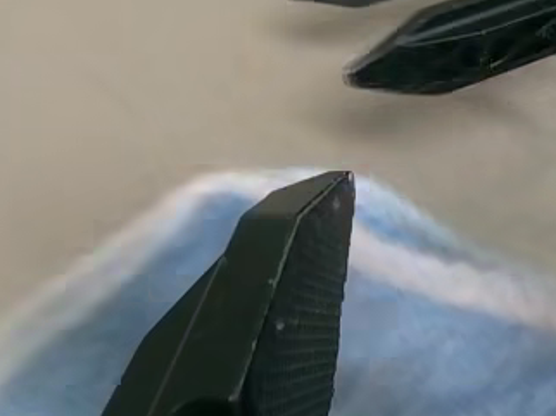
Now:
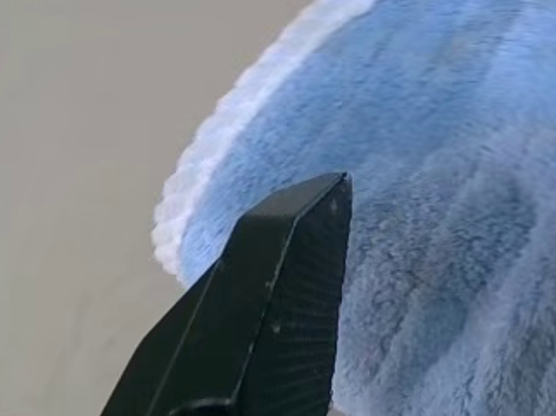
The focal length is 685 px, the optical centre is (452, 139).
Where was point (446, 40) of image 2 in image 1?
hidden
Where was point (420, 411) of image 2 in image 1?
out of view
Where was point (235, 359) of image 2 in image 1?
on the gripper
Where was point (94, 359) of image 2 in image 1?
out of view
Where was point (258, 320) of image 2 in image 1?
on the gripper
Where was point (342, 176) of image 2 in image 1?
on the gripper
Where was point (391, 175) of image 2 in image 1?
out of view
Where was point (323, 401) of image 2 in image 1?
on the gripper
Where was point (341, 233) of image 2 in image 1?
on the gripper
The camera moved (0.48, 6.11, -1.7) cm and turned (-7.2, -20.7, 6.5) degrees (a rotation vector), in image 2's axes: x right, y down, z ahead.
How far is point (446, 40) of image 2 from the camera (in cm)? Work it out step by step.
Match in image 1: hidden, so can't triangulate
Depth by eye ≈ 17.5 cm
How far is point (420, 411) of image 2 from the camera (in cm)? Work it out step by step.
Match in image 1: out of view, so can't triangulate
Depth by eye ≈ 12.0 cm
